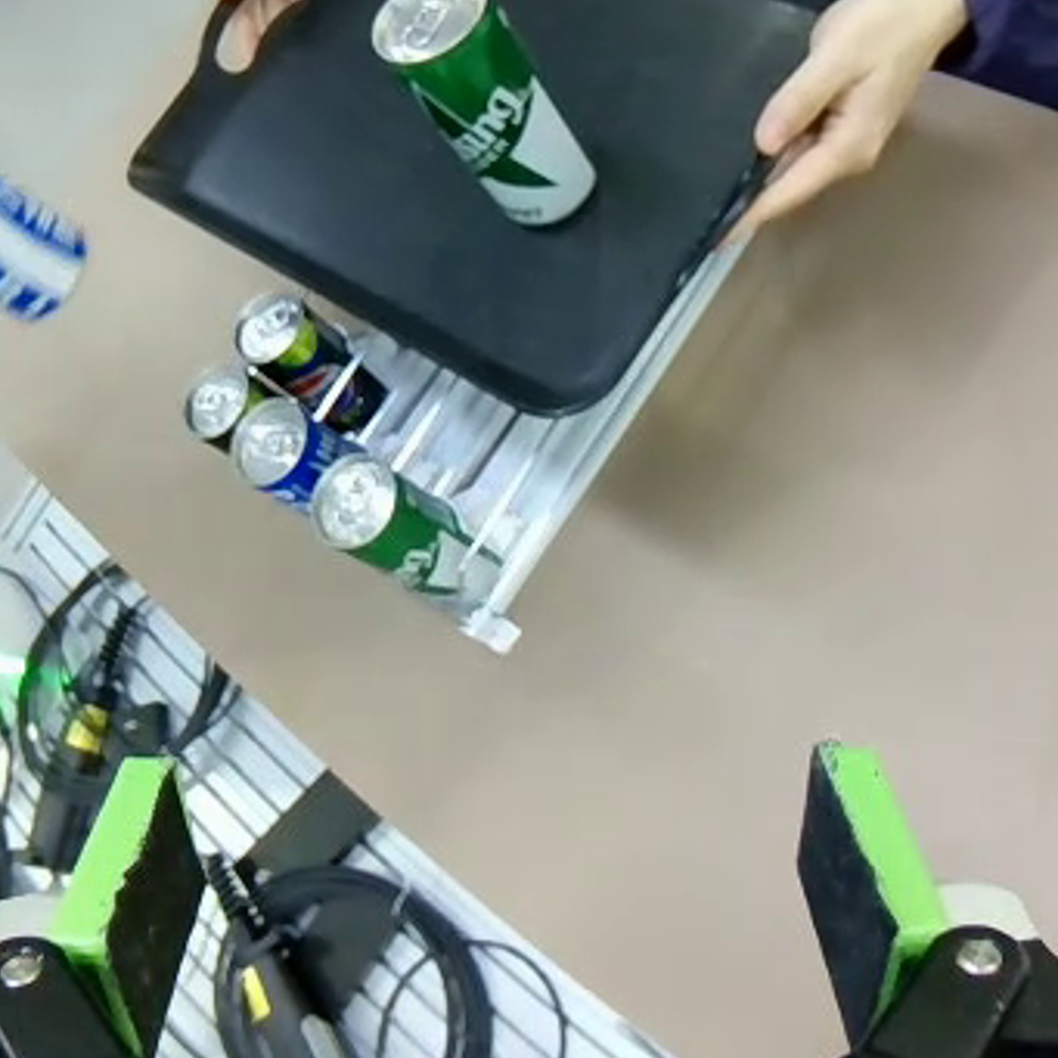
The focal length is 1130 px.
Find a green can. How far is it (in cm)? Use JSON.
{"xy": [442, 29], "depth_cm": 44.9}
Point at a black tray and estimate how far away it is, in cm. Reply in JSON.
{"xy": [662, 20], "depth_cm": 57.7}
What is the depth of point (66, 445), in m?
0.909
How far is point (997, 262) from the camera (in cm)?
62.8
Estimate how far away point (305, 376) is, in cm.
69.7
